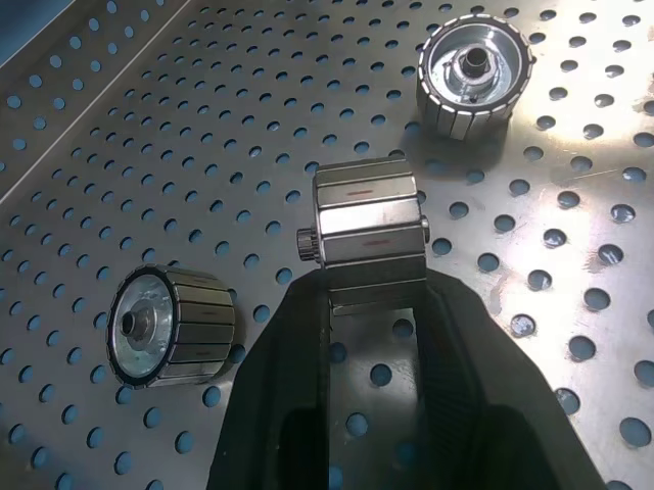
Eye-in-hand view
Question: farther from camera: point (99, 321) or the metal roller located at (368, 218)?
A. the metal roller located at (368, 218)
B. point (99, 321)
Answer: B

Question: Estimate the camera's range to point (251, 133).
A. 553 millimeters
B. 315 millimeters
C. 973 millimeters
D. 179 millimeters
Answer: D

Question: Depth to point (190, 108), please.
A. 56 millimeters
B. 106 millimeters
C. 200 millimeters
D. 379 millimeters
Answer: C

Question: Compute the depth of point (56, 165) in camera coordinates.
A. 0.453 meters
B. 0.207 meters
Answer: B

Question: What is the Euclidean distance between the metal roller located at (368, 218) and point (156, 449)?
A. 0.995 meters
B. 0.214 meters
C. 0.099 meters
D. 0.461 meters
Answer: C

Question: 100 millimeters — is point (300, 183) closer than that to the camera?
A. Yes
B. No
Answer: B

